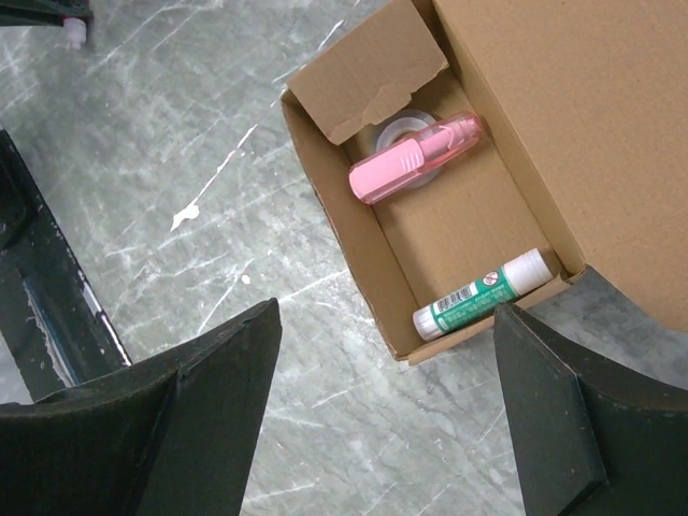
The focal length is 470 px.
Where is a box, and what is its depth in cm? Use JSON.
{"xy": [657, 104], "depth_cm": 20.1}
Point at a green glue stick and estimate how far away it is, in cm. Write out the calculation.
Position in the image: (525, 273)
Edge pixels: (418, 330), (544, 263)
Size in pixels = √((544 - 418)² + (330 - 263)²) = 143 px
True size ≈ 8.0 cm
Depth = focal length · true size / size in pixels = 470 · 8.0 / 143 = 26.3 cm
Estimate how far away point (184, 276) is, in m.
0.372
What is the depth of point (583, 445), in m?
0.075
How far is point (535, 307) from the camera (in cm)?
26.7
